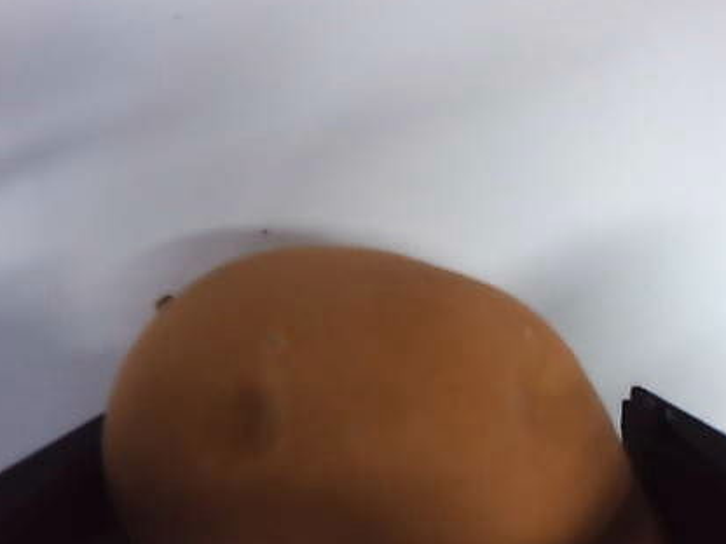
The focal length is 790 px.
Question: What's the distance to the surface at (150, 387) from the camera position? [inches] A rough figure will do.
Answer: Approximately 4 inches.

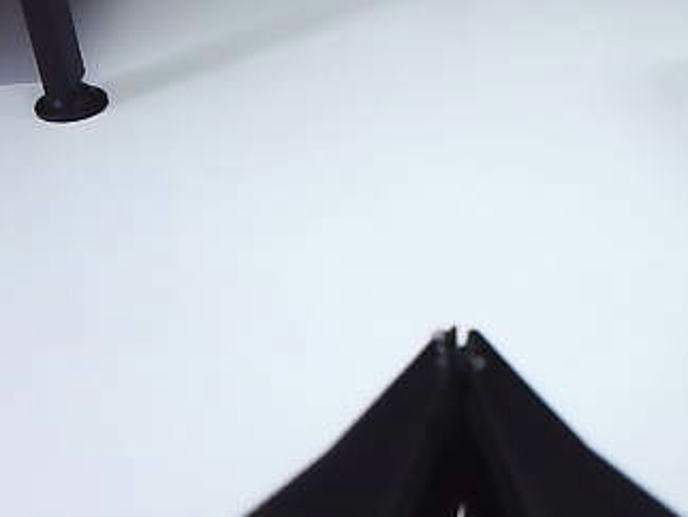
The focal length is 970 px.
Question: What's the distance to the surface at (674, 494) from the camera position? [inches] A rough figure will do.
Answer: Approximately 9 inches.

